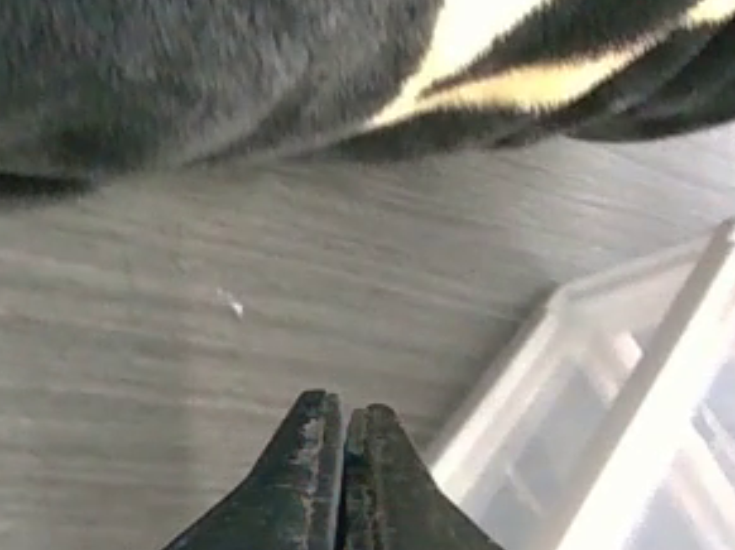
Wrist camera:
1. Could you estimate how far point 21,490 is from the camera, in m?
The depth is 0.221 m.
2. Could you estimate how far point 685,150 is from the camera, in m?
The depth is 0.450 m.
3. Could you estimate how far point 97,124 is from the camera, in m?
The depth is 0.163 m.
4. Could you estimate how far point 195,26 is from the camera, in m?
The depth is 0.138 m.
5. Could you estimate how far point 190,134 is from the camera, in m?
The depth is 0.172 m.
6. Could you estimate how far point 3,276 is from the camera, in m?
The depth is 0.232 m.
